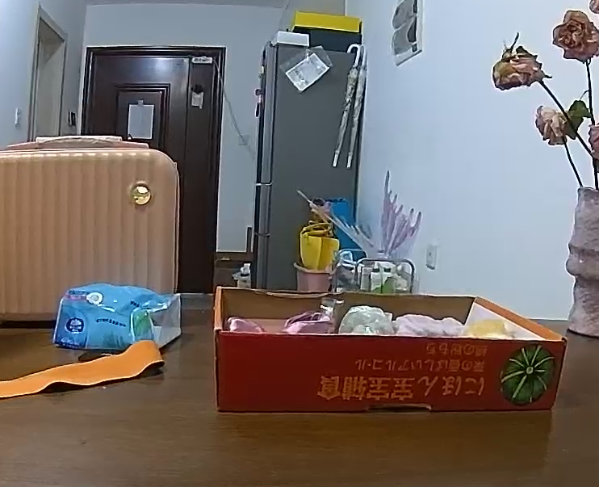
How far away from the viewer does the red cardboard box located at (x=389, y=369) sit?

50.3 centimetres

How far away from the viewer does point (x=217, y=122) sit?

505.0 centimetres

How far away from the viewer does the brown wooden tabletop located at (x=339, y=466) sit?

40.1 centimetres

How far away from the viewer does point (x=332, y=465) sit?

40.0 centimetres

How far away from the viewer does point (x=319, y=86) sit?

337.5 centimetres

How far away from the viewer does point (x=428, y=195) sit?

234.4 centimetres

